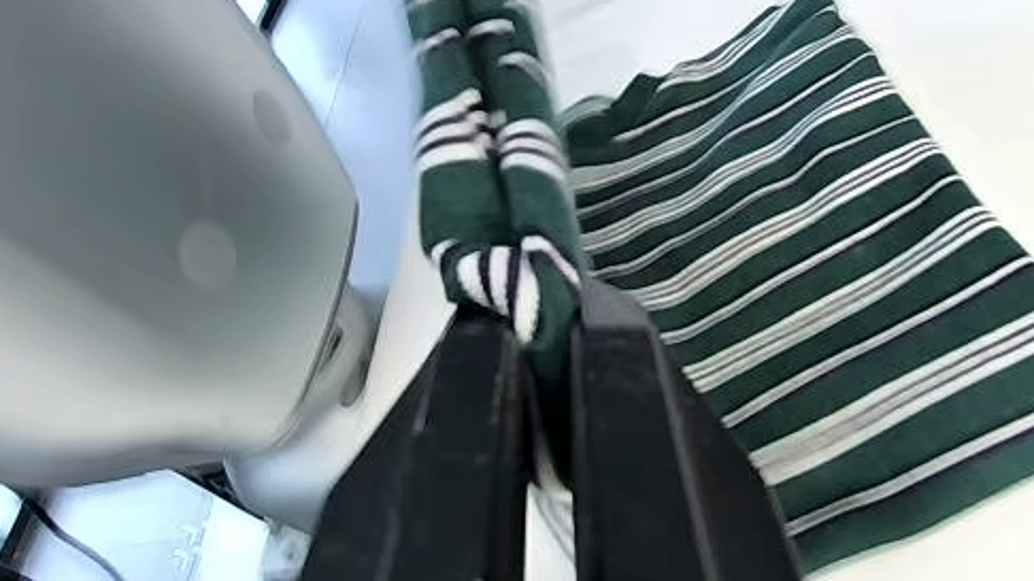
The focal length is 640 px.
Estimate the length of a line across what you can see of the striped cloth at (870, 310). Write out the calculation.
Real size ≈ 21.1 cm
Edge pixels: (694, 61), (996, 489)
Size in pixels = √((996 - 694)² + (489 - 61)²) = 524 px
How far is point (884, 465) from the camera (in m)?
0.19
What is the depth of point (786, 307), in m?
0.23
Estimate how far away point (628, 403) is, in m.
0.07
